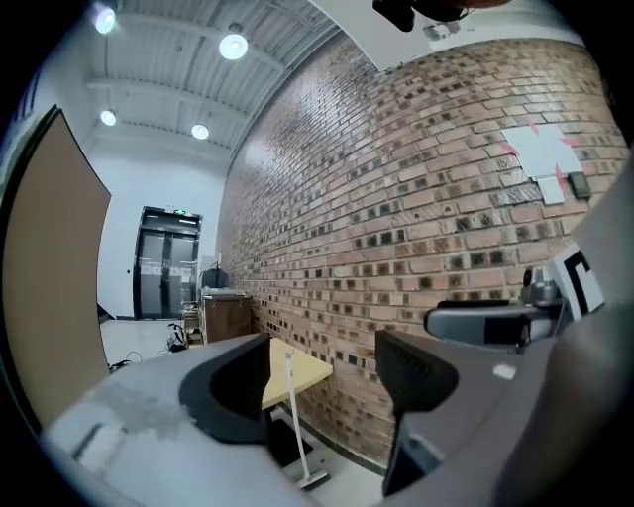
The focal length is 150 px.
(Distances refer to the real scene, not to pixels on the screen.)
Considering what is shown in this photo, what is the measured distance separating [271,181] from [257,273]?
95.5cm

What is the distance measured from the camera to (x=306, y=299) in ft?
2.865

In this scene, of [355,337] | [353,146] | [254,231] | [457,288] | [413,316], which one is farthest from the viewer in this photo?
[254,231]

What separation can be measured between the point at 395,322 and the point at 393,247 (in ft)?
0.945

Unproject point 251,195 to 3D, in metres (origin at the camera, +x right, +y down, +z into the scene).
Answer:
(-0.968, -0.853, 1.858)

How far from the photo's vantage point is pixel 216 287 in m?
2.227

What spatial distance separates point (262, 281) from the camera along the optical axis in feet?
4.403

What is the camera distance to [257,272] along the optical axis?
4.722 feet

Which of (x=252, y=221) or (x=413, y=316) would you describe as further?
(x=252, y=221)

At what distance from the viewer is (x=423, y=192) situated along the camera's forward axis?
0.462 m

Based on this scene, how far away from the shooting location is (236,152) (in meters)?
4.022

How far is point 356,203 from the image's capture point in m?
0.676

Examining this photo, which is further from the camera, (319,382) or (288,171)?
(288,171)

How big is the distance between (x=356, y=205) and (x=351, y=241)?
172mm

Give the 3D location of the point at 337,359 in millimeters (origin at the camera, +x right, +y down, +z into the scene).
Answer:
(80, 523, 673)

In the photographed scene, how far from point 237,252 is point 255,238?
0.752 metres

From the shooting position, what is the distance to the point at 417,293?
465 millimetres
